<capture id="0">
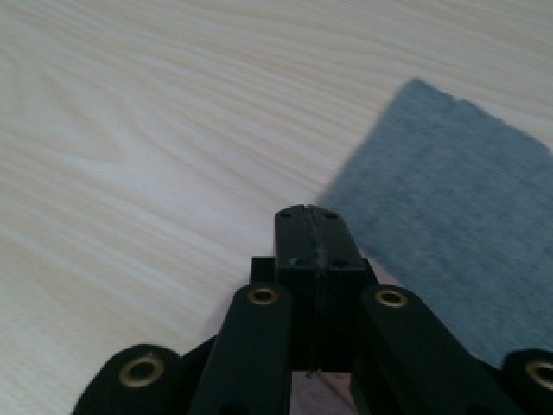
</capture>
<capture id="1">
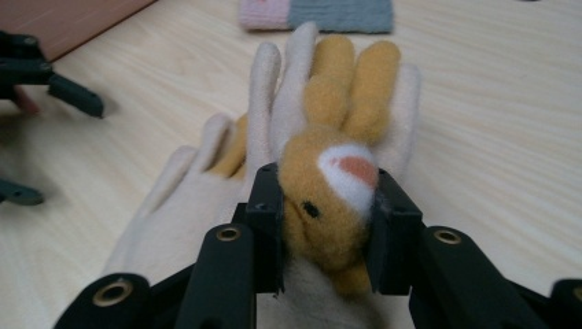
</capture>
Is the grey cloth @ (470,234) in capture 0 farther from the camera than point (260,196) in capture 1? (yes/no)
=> yes
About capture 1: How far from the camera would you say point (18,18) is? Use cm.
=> 27.1 centimetres
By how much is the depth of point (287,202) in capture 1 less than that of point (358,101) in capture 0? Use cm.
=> 9.7 centimetres
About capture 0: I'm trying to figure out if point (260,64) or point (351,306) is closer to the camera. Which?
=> point (351,306)
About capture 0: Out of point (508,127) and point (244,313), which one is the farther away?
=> point (508,127)
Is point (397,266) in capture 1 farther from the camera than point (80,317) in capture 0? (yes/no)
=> no
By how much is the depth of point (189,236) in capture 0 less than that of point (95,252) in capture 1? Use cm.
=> 4.6 centimetres
